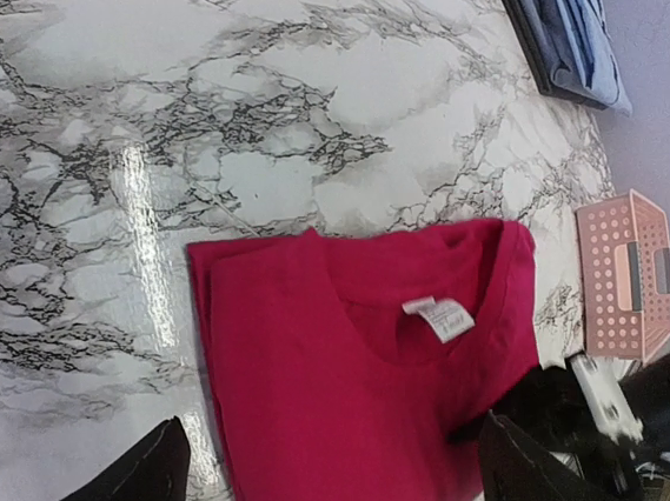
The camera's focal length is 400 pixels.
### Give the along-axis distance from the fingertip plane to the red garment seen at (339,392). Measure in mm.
approximately 84 mm

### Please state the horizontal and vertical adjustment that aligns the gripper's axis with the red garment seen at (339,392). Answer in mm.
right 4 mm / down 68 mm

